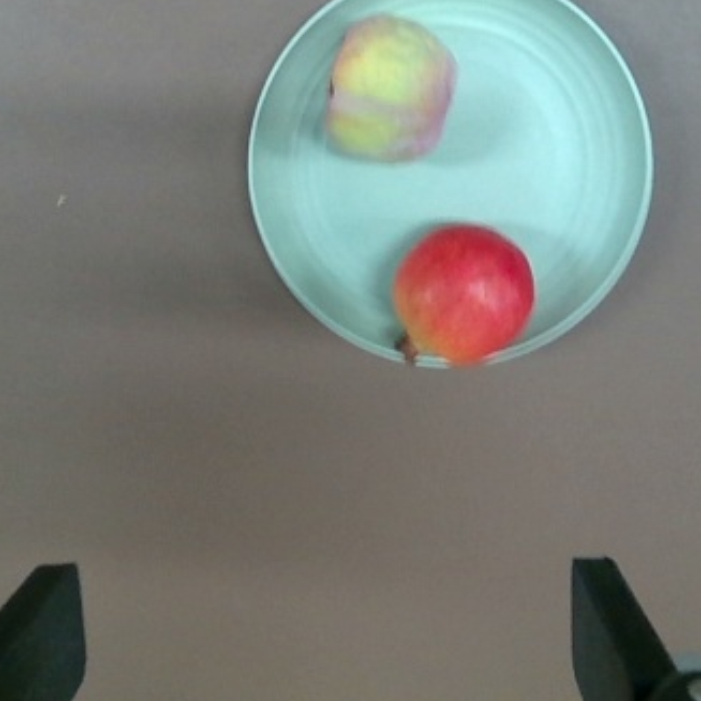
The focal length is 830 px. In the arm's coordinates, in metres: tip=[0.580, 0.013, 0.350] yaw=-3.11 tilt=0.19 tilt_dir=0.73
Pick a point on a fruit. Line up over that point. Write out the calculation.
Fruit: at (466, 279)
Going straight down, the gripper lands at: (434, 257)
Error right in the picture ≈ 0.017 m
Error up in the picture ≈ -0.010 m
Picture right, in the arm's axes = (cos(yaw), sin(yaw)) = (cos(-3.11), sin(-3.11)) = (-1.000, -0.032)
Picture up, in the arm's axes = (-sin(yaw), cos(yaw)) = (0.032, -1.000)
Move = error right × picture right + error up × picture up = 0.017 × (-1.000, -0.032) + (-0.010) × (0.032, -1.000) = (-0.017, 0.009) m
New position = tip + move = (0.580, 0.013) + (-0.017, 0.009) = (0.563, 0.022) m
Distance to move = √((-0.017)² + 0.009²) = 0.019 m
Lined up already (within 0.02 m)? 0.019 < 0.02, so yes
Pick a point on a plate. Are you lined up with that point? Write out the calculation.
Plate: at (541, 159)
Going straight down, the gripper lands at: (434, 257)
Error right in the picture ≈ 0.057 m
Error up in the picture ≈ 0.047 m
Picture right, in the arm's axes = (cos(yaw), sin(yaw)) = (cos(-3.11), sin(-3.11)) = (-1.000, -0.032)
Picture up, in the arm's axes = (-sin(yaw), cos(yaw)) = (0.032, -1.000)
Move = error right × picture right + error up × picture up = 0.057 × (-1.000, -0.032) + 0.047 × (0.032, -1.000) = (-0.055, -0.049) m
New position = tip + move = (0.580, 0.013) + (-0.055, -0.049) = (0.525, -0.036) m
Distance to move = √((-0.055)² + (-0.049)²) = 0.074 m
Lined up (within 0.02 m)? 0.074 ≥ 0.02, so no
